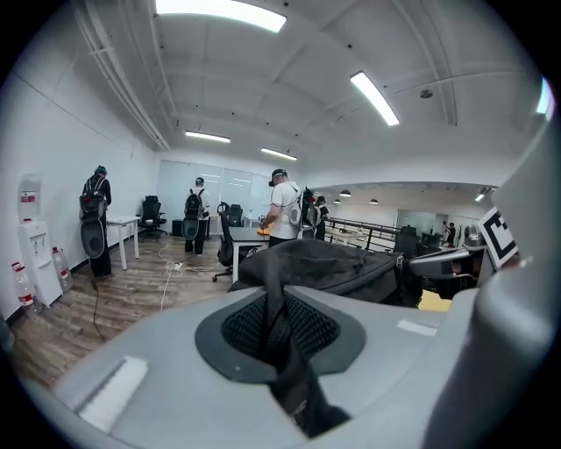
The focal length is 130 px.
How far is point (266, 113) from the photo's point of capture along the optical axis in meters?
3.17

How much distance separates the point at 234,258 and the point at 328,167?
4.58 meters

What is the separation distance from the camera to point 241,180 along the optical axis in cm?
476.5

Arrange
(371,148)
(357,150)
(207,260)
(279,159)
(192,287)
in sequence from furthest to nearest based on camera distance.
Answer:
(279,159) → (357,150) → (371,148) → (207,260) → (192,287)

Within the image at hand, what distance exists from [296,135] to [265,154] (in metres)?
1.50

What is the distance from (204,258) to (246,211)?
277.9 centimetres

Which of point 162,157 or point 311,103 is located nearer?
point 311,103

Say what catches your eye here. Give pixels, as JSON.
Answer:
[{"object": "bag", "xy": [338, 267]}, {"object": "black strap", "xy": [288, 372]}]

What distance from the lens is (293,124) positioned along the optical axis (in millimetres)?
3620

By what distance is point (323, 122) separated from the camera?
10.594ft

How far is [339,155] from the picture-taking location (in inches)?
158.85

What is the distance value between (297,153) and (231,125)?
295.6cm

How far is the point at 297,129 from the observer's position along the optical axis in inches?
150.59

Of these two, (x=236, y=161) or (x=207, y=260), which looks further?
(x=236, y=161)

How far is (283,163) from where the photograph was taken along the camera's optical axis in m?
5.49

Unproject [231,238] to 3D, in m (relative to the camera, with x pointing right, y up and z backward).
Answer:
(-0.568, -0.192, -1.556)

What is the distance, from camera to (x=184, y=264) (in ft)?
6.75

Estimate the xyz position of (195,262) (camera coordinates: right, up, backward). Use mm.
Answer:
(-1582, -767, -2210)
